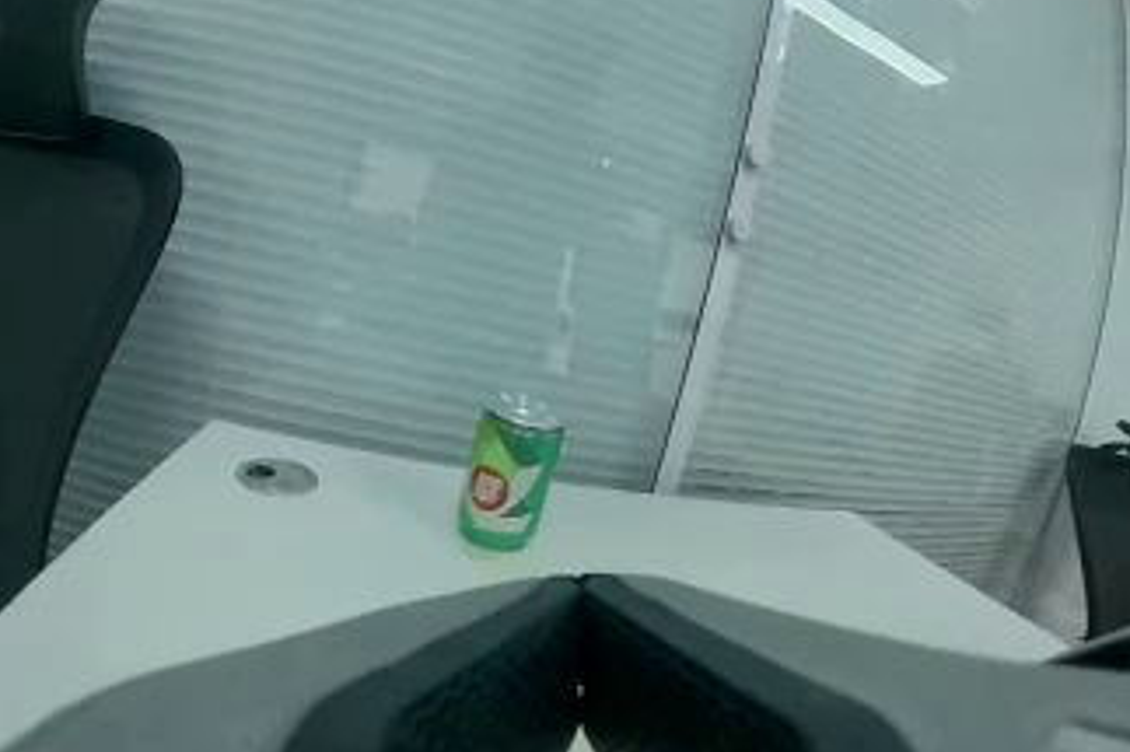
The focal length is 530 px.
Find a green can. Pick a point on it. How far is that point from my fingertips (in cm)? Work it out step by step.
Where the fingertips would meet: at (620, 572), depth ≈ 11.0 cm
Green can: at (519, 438), depth ≈ 37.1 cm
Ahead = object depth - fingertip depth = 37.1 - 11.0 = 26.1 cm
Right of the fingertips ≈ -5.5 cm
Down from the fingertips ≈ 2.5 cm
Distance = √(ahead² + right² + down²) = √(26.1² + (-5.5)² + 2.5²) = 26.8 cm
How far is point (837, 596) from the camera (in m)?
0.427
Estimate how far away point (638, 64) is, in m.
0.576
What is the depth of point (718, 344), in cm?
63.8
